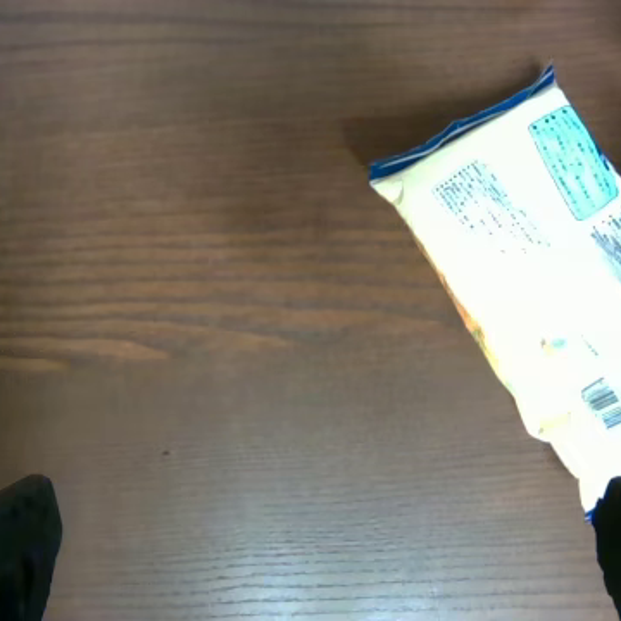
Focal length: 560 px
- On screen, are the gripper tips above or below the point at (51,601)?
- Above.
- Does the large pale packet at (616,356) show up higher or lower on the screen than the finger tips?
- Higher.
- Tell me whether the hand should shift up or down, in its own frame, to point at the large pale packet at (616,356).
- Down.
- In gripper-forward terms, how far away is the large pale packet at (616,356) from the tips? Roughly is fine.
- 0.18 m.
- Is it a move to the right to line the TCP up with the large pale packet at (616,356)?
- Yep.
